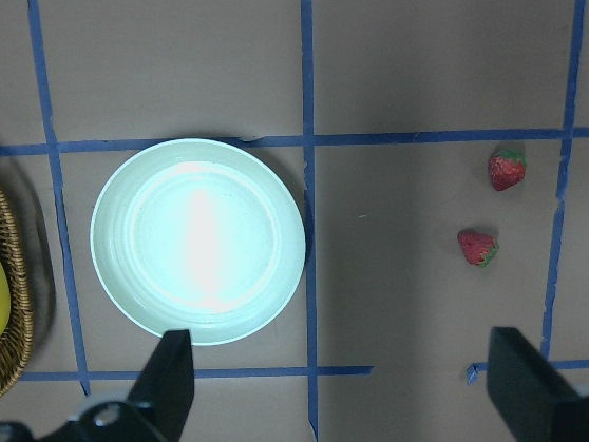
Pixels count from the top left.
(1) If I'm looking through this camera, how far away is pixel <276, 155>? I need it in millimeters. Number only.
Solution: 459
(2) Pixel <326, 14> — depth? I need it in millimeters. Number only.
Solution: 431
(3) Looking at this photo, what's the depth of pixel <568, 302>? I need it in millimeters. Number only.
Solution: 485
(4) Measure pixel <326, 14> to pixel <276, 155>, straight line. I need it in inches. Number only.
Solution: 5.2
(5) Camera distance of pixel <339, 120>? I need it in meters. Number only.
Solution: 0.451
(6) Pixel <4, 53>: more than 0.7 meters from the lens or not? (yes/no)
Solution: No
